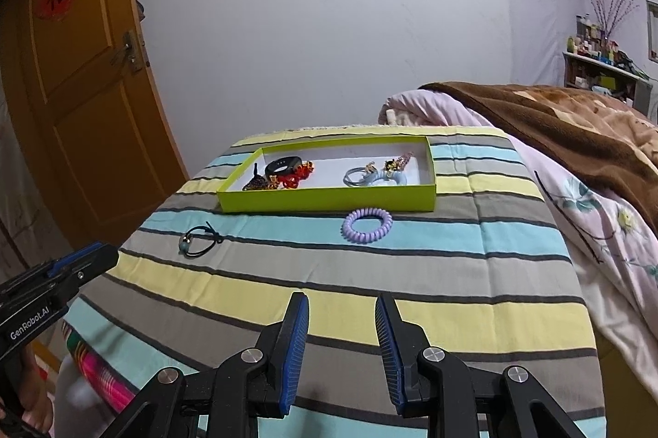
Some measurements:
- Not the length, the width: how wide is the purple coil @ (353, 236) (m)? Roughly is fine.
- 0.05 m
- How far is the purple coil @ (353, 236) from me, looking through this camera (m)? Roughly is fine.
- 0.28 m
